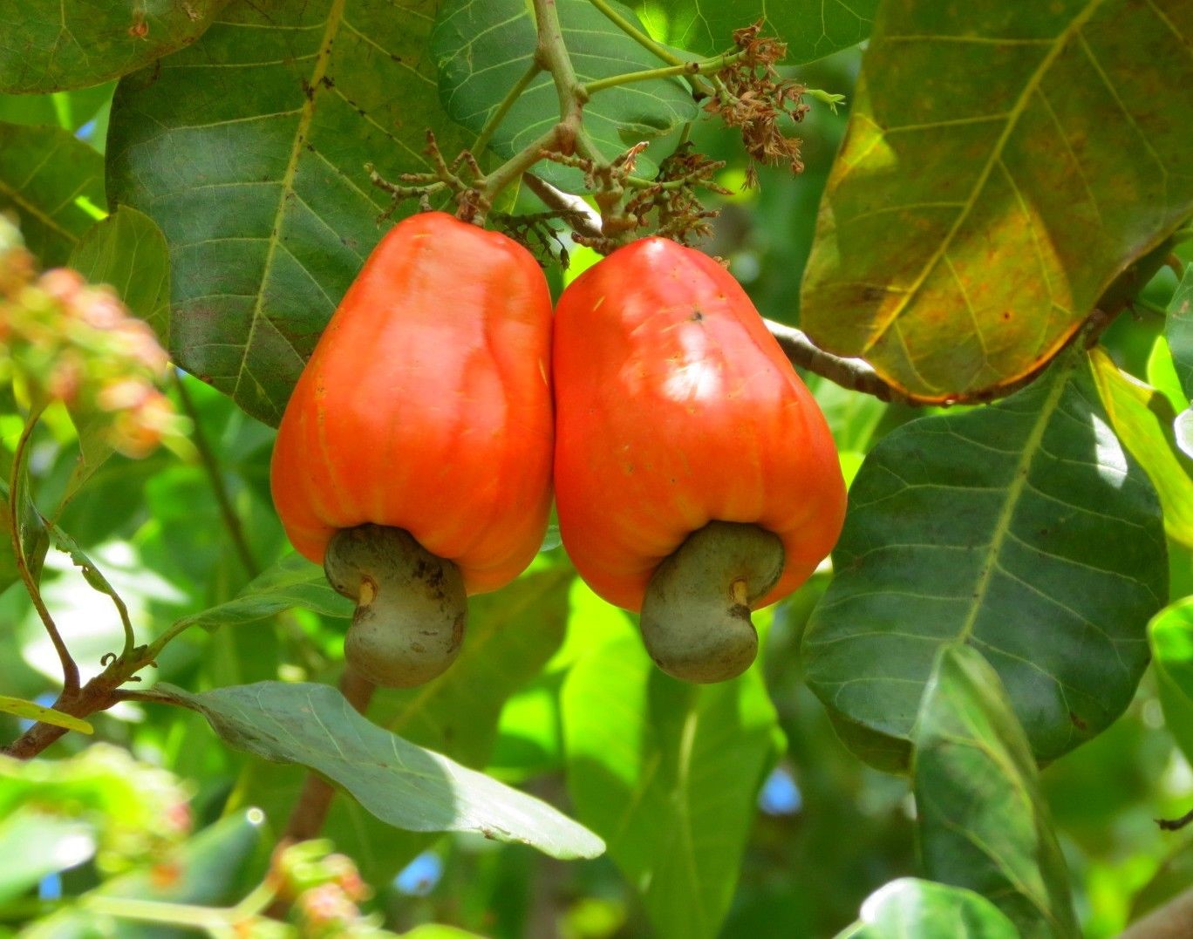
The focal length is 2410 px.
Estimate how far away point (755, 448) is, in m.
0.466
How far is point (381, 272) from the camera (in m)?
0.489
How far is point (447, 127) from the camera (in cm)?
57.5
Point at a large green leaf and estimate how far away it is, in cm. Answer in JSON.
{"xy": [379, 767], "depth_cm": 51.6}
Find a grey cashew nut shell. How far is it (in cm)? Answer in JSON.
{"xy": [396, 605], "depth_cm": 46.9}
